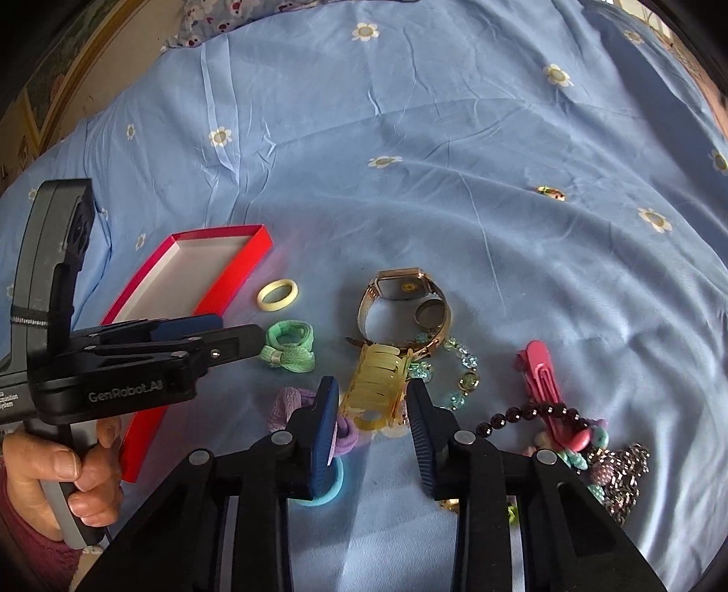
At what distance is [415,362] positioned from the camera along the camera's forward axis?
5.92 inches

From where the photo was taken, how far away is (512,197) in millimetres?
206

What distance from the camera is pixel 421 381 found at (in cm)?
11.3

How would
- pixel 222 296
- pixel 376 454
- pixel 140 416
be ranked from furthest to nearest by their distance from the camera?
1. pixel 222 296
2. pixel 140 416
3. pixel 376 454

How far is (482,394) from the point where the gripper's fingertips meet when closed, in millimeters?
57

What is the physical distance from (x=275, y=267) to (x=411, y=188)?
157 millimetres

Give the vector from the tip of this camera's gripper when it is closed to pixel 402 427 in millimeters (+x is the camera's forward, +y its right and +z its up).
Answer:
(4, 15, -22)

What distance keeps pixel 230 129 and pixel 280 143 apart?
11.4 cm

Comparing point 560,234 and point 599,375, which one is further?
point 560,234

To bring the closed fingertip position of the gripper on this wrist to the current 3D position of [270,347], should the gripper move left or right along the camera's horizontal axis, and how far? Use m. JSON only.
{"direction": "left", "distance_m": 0.063}

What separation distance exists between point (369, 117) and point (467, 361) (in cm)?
39.6

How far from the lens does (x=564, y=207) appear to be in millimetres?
178

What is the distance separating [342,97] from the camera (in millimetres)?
357

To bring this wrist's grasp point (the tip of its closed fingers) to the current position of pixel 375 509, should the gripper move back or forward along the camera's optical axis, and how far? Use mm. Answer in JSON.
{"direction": "back", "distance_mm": 25}

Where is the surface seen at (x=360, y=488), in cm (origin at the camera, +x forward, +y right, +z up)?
(11.3, -0.4, -8.2)

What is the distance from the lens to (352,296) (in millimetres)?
201

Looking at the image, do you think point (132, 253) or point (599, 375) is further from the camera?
point (132, 253)

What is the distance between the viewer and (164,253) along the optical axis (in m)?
0.336

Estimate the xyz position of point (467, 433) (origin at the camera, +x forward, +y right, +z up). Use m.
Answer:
(0.079, 0.031, -0.038)

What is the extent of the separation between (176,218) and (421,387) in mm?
587

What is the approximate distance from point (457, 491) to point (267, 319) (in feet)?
0.613

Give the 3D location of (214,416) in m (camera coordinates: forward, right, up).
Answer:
(0.161, -0.106, -0.071)

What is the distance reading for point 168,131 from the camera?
0.378 meters

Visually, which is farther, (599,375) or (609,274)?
(609,274)

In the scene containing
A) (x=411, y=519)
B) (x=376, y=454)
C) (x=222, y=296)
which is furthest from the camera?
(x=222, y=296)

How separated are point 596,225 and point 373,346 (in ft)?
0.638

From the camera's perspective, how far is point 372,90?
343 millimetres
